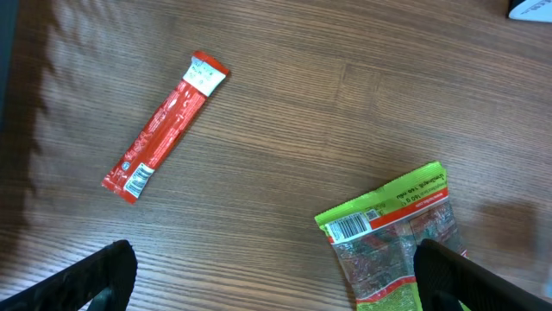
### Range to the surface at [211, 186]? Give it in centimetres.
26.9

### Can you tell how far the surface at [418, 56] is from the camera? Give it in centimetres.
27.8

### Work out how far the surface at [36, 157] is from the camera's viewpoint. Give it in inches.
9.8

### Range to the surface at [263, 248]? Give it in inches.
11.1

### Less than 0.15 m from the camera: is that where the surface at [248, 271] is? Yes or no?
no

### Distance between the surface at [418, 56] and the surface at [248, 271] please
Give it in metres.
0.275

